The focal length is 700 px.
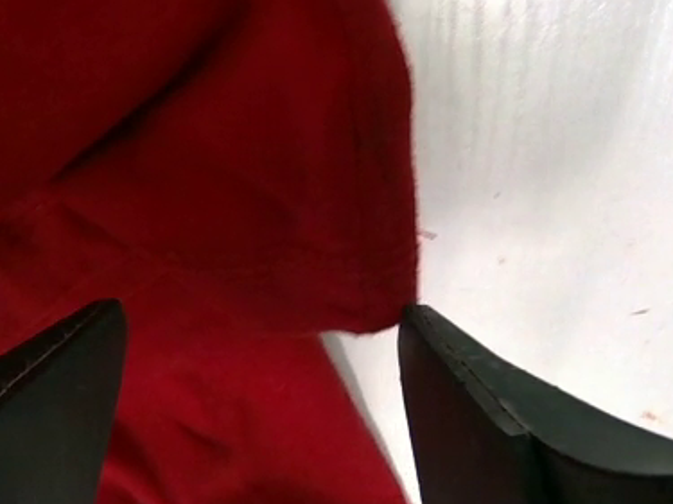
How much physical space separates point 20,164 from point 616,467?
117mm

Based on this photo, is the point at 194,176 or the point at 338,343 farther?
the point at 338,343

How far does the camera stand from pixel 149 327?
0.170m

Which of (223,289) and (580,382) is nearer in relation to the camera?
(223,289)

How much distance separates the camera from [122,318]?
0.498 ft

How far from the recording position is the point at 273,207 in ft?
0.473

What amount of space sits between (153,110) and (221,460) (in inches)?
4.26

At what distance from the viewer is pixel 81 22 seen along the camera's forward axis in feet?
0.395

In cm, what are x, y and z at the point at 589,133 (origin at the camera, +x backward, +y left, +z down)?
(-15.8, -5.5, -2.6)

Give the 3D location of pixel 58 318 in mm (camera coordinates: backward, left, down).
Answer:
(-159, 65, 15)

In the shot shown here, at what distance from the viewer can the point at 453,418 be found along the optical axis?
0.108 m

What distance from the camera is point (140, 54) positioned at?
12.5cm

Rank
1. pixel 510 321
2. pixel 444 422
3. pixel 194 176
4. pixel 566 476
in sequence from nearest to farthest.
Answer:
pixel 566 476
pixel 444 422
pixel 194 176
pixel 510 321

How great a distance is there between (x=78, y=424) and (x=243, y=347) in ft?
0.215

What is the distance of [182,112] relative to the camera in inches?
5.27

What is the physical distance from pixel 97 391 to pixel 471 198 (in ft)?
0.305

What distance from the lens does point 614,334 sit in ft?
0.651

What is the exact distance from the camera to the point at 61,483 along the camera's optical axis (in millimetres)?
110

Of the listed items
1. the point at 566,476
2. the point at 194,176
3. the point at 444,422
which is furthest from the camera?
the point at 194,176

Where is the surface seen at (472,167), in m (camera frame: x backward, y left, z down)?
(-0.161, -0.031, -0.019)

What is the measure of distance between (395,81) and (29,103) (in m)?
0.069

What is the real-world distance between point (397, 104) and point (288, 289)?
0.047 metres

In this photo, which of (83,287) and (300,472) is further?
(300,472)
